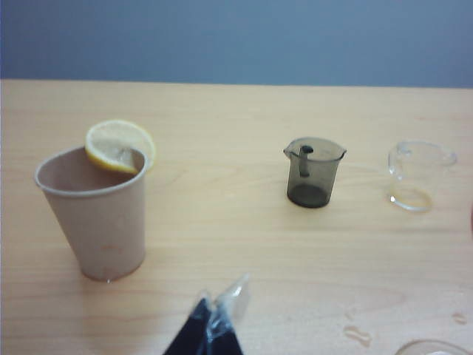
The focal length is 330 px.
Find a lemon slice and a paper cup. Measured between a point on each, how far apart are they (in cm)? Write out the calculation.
Lemon slice: pixel (111, 140), depth: about 27.3 cm
Paper cup: pixel (96, 203), depth: about 22.4 cm
Gap in the image plane: about 4.8 cm
Depth gap = 27.3 - 22.4 = 4.9 cm
Distance = sqrt(gap in the image plane^2 + depth gap^2) = sqrt(4.8^2 + 4.9^2) = 6.9 cm
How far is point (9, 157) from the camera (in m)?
0.435
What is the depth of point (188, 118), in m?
0.571
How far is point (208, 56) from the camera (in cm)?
70.7
